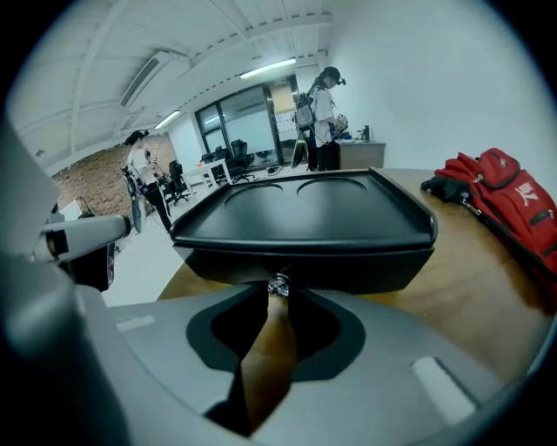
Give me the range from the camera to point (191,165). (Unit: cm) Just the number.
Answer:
396.8
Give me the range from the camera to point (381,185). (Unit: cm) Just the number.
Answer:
13.0
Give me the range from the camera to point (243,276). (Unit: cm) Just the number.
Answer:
10.4
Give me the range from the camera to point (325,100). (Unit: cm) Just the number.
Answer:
94.8
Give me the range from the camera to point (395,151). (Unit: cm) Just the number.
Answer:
84.3
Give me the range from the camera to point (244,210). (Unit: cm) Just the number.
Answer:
12.3
